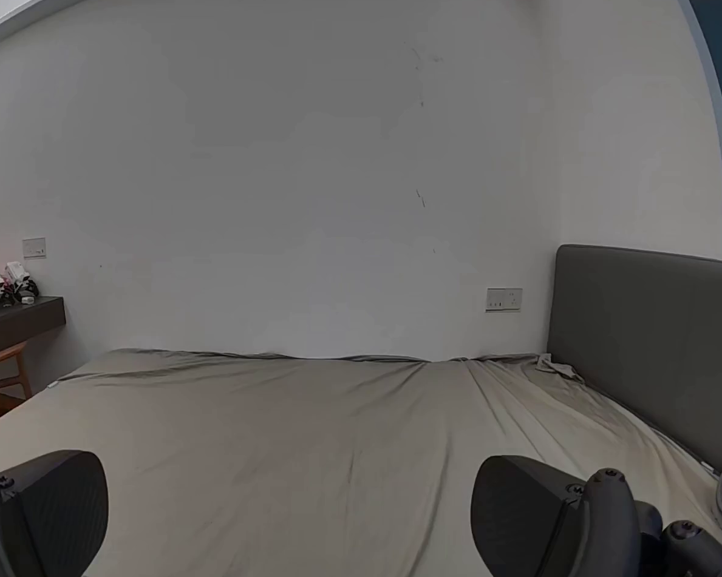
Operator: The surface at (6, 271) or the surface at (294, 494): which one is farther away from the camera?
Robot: the surface at (6, 271)
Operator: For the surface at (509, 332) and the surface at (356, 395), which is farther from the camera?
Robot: the surface at (509, 332)
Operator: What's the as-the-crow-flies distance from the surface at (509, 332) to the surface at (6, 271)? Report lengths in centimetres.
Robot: 237.1 cm
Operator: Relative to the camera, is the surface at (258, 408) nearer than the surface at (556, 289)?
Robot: yep
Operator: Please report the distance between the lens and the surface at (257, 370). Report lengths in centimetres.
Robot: 119.9 cm
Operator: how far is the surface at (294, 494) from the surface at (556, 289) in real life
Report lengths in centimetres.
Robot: 133.3 cm
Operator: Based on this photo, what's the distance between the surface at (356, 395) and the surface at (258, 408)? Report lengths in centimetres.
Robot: 31.0 cm
